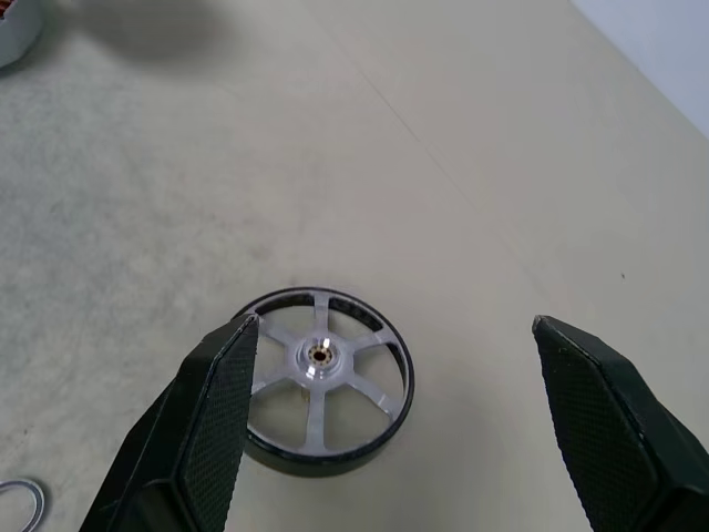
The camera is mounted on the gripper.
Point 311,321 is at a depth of 7 in.
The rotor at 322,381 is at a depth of 6 in.
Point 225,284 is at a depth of 7 in.
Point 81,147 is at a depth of 8 in.
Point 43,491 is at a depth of 5 in.
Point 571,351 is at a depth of 3 in.
